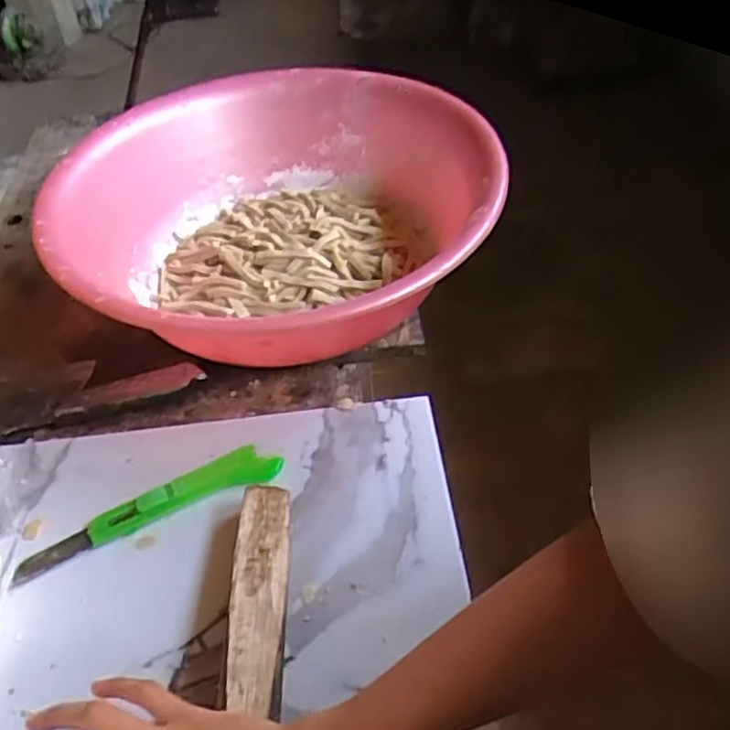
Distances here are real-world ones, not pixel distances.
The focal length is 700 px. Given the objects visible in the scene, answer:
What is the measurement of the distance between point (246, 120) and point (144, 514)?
45.9 cm

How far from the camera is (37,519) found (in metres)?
0.512

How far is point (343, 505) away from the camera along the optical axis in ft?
1.644

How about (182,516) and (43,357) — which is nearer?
(182,516)

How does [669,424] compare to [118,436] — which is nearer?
[118,436]

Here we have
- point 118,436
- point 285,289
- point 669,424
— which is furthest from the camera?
point 669,424

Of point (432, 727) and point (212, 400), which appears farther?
point (212, 400)

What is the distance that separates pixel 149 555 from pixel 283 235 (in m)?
0.339

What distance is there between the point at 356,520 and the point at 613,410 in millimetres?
1571

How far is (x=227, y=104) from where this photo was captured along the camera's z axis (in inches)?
29.28

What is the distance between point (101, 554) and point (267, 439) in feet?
0.465

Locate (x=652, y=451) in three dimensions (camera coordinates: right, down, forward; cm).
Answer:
(80.4, 24.1, 194.7)

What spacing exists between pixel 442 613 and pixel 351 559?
0.229 ft

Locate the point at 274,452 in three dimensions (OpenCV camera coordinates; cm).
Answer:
(-6.9, 6.7, 53.1)

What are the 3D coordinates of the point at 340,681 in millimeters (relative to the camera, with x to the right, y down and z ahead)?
(-15, 190, 418)

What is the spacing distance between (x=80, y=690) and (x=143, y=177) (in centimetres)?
48.4

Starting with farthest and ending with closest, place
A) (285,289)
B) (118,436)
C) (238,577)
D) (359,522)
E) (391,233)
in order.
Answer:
(391,233) > (285,289) > (118,436) > (359,522) > (238,577)

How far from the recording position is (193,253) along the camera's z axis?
2.312 feet

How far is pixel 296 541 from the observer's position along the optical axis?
1.583 ft

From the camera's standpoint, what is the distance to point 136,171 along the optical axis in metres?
0.707

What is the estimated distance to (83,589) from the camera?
0.472m

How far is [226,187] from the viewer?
2.586 feet

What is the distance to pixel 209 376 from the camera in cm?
60.2
